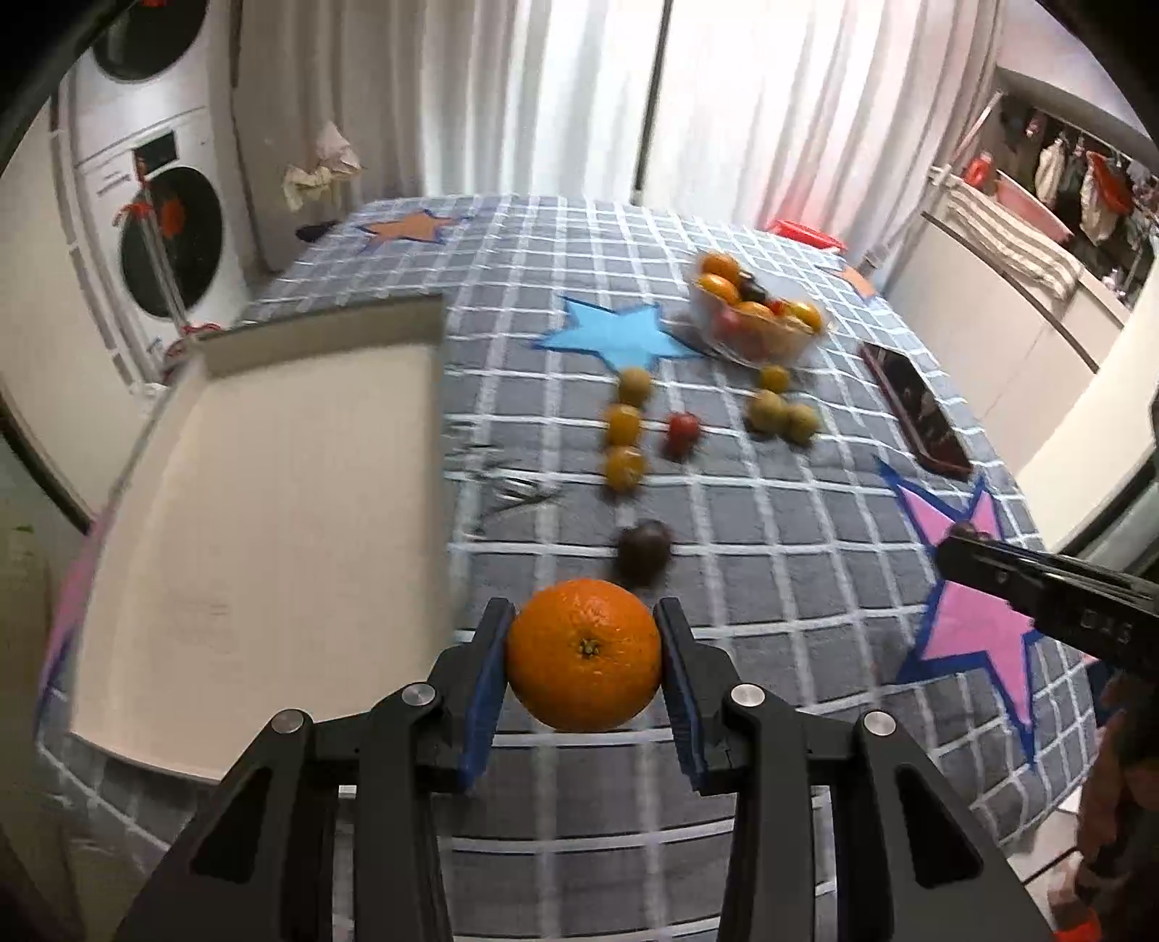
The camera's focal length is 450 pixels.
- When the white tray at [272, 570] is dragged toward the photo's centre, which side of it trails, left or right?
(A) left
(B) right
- A
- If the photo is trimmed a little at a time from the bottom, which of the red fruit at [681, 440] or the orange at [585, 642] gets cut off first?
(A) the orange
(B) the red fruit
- A
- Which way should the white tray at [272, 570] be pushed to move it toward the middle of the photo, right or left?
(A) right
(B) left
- A
